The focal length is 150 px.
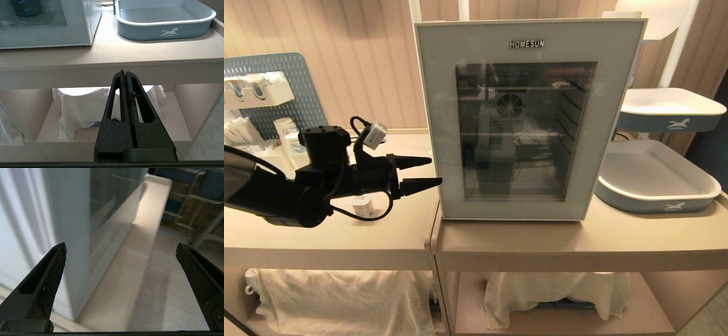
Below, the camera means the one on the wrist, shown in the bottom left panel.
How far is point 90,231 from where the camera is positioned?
0.203 m

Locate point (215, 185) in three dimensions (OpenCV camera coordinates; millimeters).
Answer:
(980, -628, 1450)

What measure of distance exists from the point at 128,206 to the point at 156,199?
39.7 cm

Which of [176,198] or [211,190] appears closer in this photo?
[211,190]

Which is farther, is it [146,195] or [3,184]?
[146,195]

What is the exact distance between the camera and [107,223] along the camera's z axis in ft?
0.868

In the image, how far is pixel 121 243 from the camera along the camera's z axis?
46.1cm

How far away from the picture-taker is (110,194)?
23.4cm

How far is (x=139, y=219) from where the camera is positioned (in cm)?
57.0

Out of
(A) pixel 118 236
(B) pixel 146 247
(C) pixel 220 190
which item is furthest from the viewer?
(C) pixel 220 190

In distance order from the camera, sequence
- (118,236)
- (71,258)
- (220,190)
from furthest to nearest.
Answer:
(220,190)
(118,236)
(71,258)

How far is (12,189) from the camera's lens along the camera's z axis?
0.352ft

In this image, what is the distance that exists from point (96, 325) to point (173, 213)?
6.170 ft

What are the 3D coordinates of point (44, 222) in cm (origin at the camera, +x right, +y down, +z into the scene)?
(-5.6, -2.4, 12.3)

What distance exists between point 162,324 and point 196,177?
4.684ft

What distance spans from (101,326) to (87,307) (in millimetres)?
49

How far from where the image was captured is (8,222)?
0.437ft

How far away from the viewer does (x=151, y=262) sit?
1652 millimetres

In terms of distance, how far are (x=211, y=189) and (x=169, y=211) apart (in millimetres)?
496

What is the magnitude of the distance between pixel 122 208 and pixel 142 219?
264 mm

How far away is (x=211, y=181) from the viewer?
1.446m

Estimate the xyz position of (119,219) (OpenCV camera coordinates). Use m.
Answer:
(0.017, -0.071, 0.333)

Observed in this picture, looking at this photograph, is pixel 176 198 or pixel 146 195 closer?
pixel 146 195
